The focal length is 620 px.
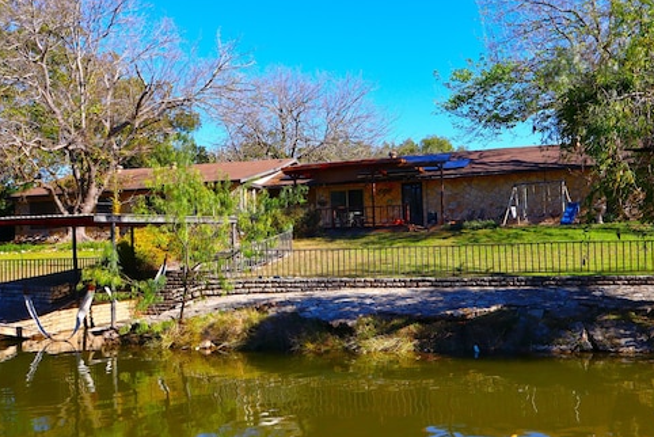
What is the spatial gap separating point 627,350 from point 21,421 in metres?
10.9

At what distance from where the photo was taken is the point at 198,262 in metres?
14.7

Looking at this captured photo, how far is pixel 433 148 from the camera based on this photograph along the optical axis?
62402mm

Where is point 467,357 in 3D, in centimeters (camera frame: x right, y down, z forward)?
(285, 282, 1261)

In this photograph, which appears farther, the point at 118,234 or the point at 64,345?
the point at 118,234

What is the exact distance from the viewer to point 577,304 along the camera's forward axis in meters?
13.4

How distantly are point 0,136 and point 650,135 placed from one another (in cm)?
2508

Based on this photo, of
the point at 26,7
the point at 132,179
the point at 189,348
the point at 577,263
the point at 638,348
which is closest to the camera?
the point at 638,348

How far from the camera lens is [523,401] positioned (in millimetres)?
9546

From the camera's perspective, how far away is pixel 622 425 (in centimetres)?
830

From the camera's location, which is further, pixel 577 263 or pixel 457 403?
pixel 577 263

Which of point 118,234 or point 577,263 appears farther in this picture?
point 118,234

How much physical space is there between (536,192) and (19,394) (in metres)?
22.8

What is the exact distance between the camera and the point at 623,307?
13.1 metres

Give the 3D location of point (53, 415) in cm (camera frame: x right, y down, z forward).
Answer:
(-416, 300, 939)

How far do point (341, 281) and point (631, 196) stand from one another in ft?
24.5

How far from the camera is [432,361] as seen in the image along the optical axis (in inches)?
489

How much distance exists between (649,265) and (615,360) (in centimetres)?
611

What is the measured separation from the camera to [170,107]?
29.4 metres

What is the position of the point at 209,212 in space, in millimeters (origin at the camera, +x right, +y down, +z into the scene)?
(-2741, -142, 14437)

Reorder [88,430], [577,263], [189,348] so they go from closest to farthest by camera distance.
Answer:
1. [88,430]
2. [189,348]
3. [577,263]

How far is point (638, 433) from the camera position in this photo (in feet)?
26.1

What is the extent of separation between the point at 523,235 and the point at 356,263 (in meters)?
7.72
